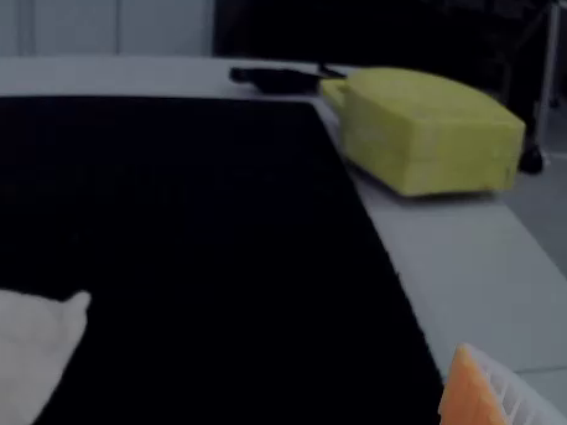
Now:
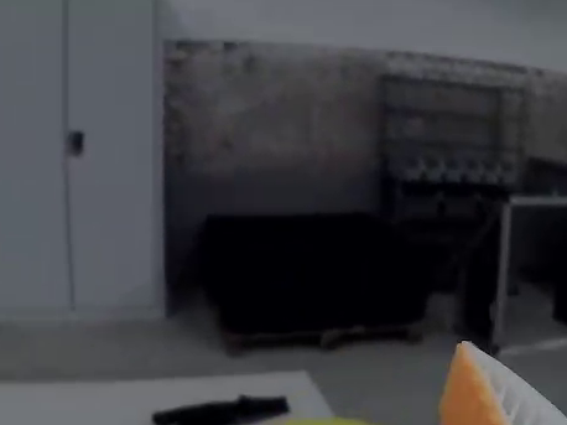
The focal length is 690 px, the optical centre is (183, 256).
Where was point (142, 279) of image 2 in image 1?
[191, 30]
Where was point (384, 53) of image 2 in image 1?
out of view
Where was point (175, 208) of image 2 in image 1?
out of view
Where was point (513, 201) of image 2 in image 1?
[561, 4]
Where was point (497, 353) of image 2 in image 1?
[539, 148]
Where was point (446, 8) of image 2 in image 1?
out of view
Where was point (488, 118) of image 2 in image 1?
out of view
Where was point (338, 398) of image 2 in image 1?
hidden
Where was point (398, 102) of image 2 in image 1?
out of view
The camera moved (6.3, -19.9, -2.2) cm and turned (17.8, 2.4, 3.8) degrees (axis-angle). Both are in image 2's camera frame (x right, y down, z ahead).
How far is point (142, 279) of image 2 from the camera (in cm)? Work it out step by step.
In image 1: (191, 30)
Lens distortion: too large to triangulate
Estimated depth ≈ 369.2 cm
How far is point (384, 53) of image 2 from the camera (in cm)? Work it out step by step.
In image 1: out of view, so can't triangulate
Estimated depth ≈ 399.3 cm
